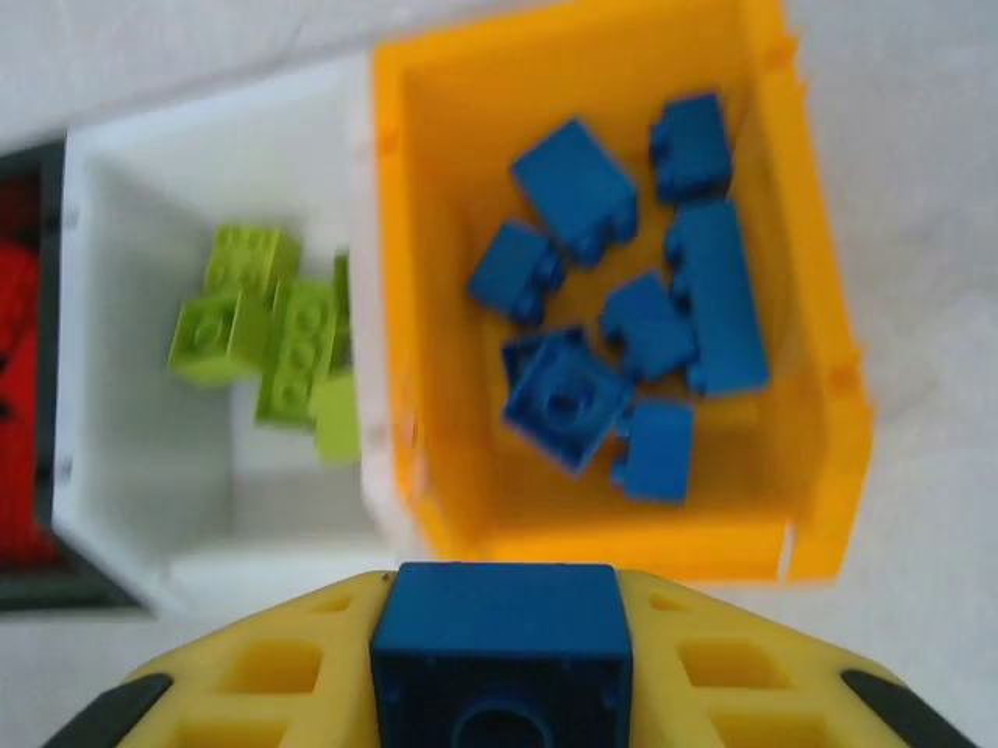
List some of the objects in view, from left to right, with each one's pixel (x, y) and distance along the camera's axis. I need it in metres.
white plastic bin: [173, 490], 0.238 m
lime green toy brick: [222, 338], 0.241 m
lime green toy brick: [254, 259], 0.261 m
lime green toy brick: [300, 352], 0.259 m
lime green toy brick: [332, 405], 0.230 m
orange plastic bin: [775, 483], 0.198 m

